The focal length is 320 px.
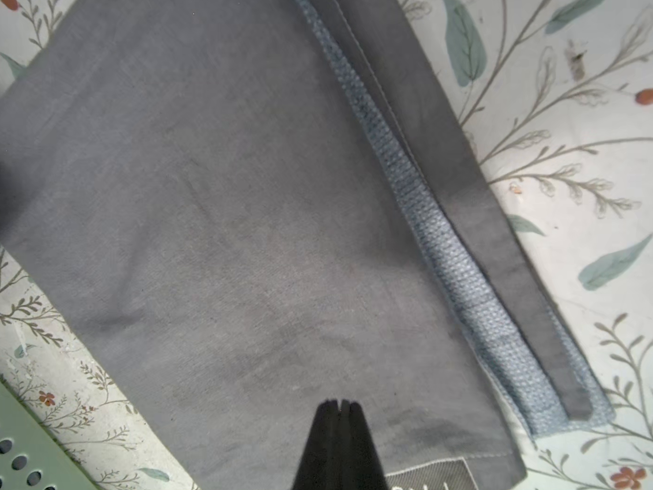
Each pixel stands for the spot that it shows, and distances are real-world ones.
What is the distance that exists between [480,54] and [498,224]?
66mm

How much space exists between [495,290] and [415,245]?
4.3 cm

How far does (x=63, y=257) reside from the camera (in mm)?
189

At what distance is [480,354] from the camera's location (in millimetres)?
156

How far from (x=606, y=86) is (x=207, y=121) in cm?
16.2

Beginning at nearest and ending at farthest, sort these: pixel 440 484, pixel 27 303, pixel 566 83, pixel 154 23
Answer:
pixel 566 83
pixel 154 23
pixel 440 484
pixel 27 303

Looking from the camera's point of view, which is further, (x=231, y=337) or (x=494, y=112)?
(x=231, y=337)

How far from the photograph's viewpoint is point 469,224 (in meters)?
0.140

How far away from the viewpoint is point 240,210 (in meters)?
0.146

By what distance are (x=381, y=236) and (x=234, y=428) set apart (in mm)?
148

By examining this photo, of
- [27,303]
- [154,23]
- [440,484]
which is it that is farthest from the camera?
[27,303]

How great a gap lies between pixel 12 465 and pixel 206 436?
0.148 m

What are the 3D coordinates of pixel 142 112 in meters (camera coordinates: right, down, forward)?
(-0.083, -0.056, 0.148)

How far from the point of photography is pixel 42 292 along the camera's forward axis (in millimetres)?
211

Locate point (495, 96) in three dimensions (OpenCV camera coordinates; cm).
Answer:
(6.9, -5.7, 12.4)

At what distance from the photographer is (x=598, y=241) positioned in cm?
13.1

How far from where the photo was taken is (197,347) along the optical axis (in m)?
0.181

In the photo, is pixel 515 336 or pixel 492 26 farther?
pixel 515 336

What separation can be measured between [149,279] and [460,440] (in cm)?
18.8

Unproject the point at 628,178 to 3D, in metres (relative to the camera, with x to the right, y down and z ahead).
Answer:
(0.124, -0.025, 0.122)

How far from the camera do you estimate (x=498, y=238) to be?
0.457 ft

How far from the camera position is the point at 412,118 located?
0.133 meters

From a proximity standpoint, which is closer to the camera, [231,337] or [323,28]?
[323,28]
